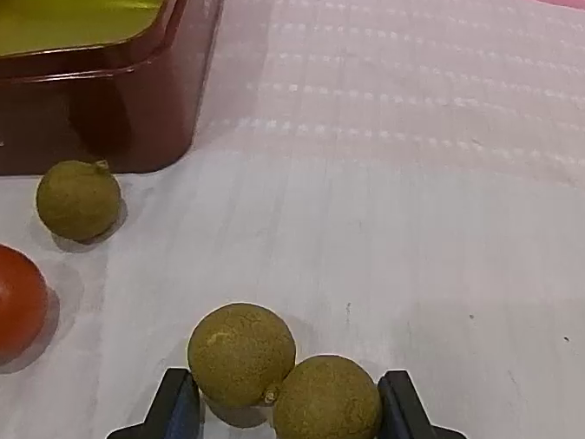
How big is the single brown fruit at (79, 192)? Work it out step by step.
True size ≈ 2.4 cm
Opposite edges: (79, 160), (79, 243)
Size in pixels = 243 − 160 = 83 px
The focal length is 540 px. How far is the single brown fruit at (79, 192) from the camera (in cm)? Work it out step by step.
Depth = focal length × true size / size in pixels = 540 × 2.4 / 83 = 15.6 cm
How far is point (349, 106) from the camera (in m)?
0.19
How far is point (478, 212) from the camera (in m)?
0.16
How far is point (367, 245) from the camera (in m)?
0.16
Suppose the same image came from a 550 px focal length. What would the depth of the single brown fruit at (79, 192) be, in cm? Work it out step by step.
Depth = focal length × true size / size in pixels = 550 × 2.4 / 83 = 15.9 cm
